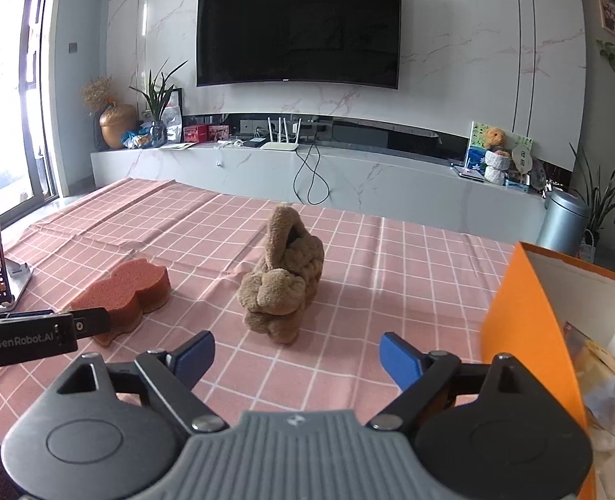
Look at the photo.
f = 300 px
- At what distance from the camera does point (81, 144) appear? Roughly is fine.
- 1.9 meters
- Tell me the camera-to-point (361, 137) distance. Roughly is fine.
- 1.6 meters
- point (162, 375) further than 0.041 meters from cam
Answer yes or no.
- yes
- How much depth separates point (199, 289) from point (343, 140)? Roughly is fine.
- 1.3 meters
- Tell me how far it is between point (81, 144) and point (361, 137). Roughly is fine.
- 2.3 meters
